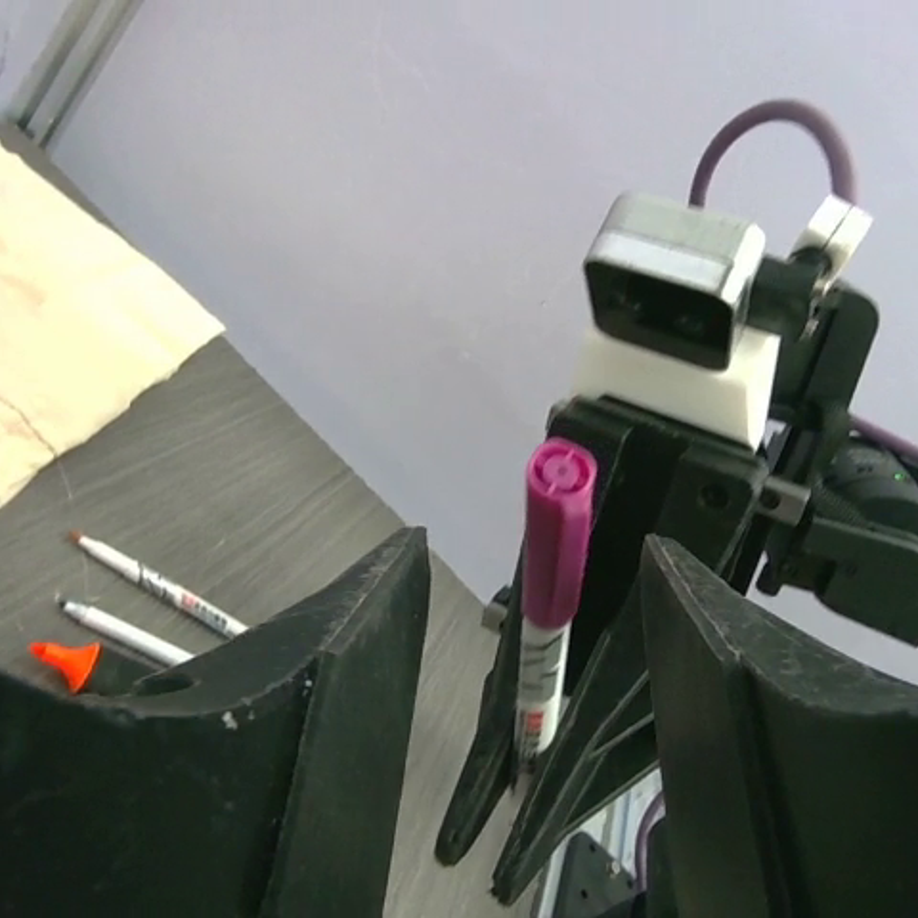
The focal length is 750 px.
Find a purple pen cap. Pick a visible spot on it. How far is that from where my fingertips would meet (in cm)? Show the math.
Where the fingertips would meet: pixel (532, 547), depth ≈ 14.9 cm
Purple pen cap: pixel (563, 473), depth ≈ 13.2 cm
Ahead = object depth - fingertip depth = 13.2 - 14.9 = -1.7 cm
Right of the fingertips ≈ 0.6 cm
Down from the fingertips ≈ -1.5 cm
Distance = sqrt(ahead^2 + right^2 + down^2) = sqrt((-1.7)^2 + 0.6^2 + (-1.5)^2) = 2.3 cm
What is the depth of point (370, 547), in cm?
60.3
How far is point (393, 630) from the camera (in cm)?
10.4
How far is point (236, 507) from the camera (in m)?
0.520
